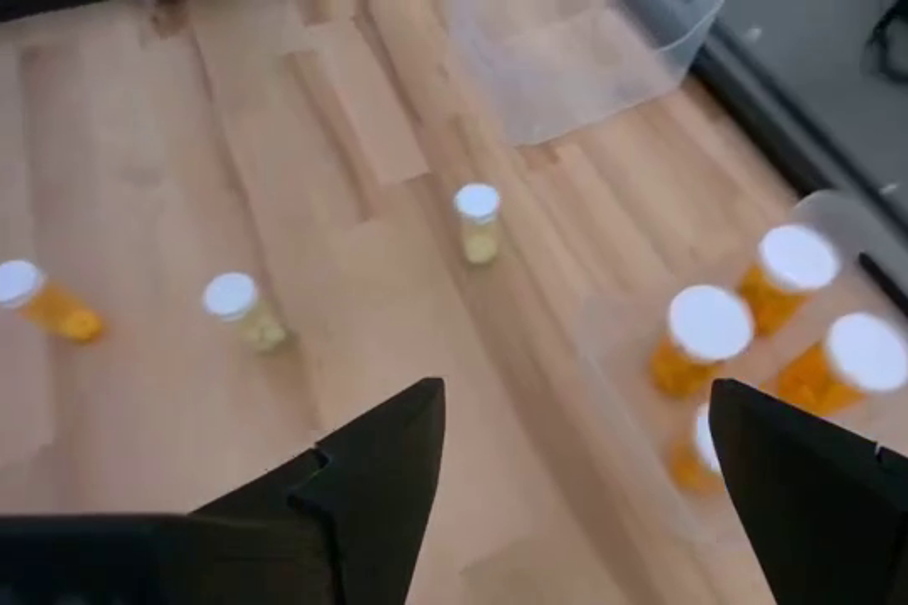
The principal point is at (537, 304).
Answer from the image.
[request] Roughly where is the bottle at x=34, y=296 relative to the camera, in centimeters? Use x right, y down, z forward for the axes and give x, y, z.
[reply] -27.4, -0.6, 29.7
